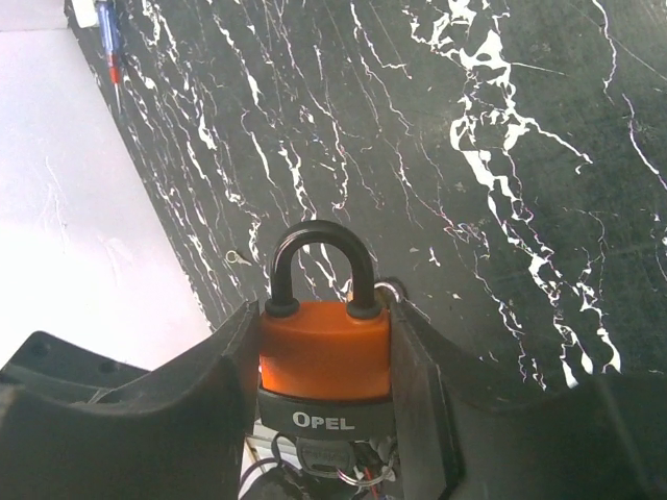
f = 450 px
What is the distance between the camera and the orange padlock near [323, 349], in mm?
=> 138 mm.
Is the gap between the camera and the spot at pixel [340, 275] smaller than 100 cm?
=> Yes.
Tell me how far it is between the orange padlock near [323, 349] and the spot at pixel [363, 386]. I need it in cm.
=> 1.8 cm.
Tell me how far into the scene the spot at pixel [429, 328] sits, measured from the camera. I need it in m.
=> 0.115 m.
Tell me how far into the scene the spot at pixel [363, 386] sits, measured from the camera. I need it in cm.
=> 14.1 cm.
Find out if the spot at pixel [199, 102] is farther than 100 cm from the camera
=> No.
